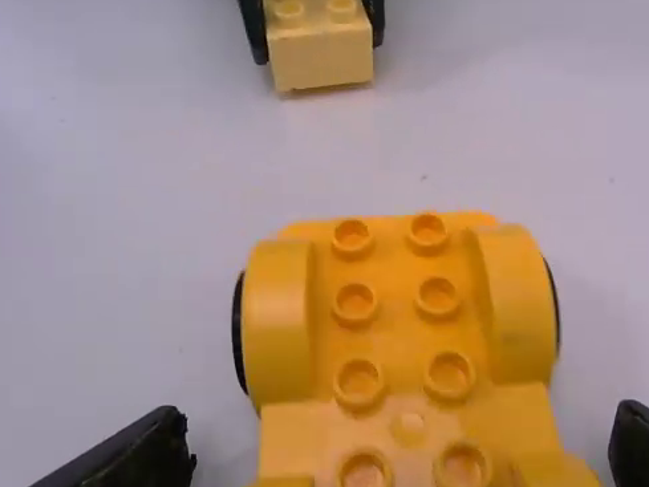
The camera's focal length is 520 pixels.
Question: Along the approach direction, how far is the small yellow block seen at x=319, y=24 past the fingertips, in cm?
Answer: 10.3 cm more.

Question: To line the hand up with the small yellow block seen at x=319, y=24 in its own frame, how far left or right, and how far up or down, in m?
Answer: Move the gripper 0.025 m to the left and 0.063 m up.

